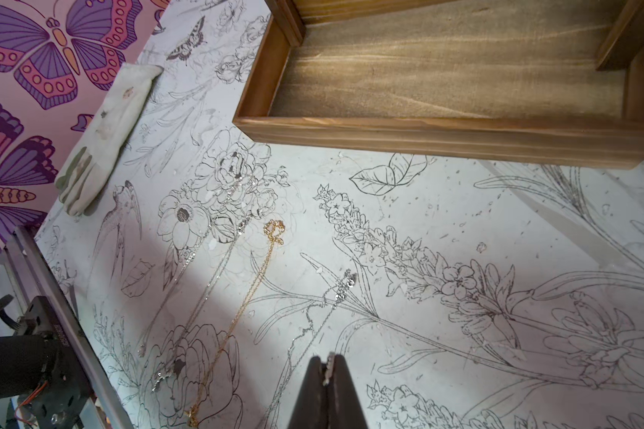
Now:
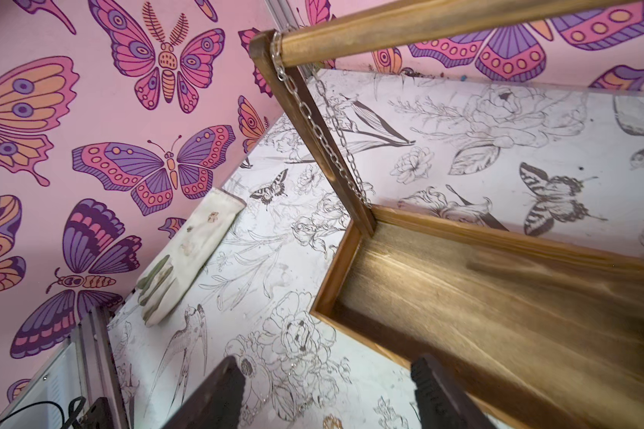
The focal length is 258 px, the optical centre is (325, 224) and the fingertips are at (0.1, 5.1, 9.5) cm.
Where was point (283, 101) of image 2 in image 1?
out of view
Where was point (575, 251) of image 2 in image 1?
out of view
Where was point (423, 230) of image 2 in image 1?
[357, 15]
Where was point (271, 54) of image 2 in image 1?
out of view
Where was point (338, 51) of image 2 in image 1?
out of view
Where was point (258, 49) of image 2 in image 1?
out of view
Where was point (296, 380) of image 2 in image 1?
[233, 205]
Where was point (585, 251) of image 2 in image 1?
out of view
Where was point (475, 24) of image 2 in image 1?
out of view
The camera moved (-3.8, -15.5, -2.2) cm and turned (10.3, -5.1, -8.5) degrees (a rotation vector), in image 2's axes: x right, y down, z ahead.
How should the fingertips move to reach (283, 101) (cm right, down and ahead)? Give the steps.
Same point in image 1: out of view, so can't triangulate
Depth ≈ 19.3 cm
Right of the camera ≈ -3.1 cm
Down from the camera ≈ -8.6 cm
Offset = (right, down, depth) - fingertips = (-3.1, -8.6, 19.3) - (0.1, 5.1, 9.5) = (-3.2, -13.7, 9.8) cm
Between the fingers? no
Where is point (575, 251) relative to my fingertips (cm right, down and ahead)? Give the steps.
Same point in image 1: out of view, so can't triangulate
Depth ≈ 22.2 cm
Right of the camera = (x - centre x) · depth / focal length = (575 - 325) · 22.2 / 258 = 21.5 cm
Down from the camera = (y - centre y) · depth / focal length = (251 - 224) · 22.2 / 258 = 2.3 cm
Offset = (right, down, depth) - fingertips = (21.5, 2.3, 22.2) - (0.1, 5.1, 9.5) = (21.4, -2.8, 12.7) cm
Between the fingers? no
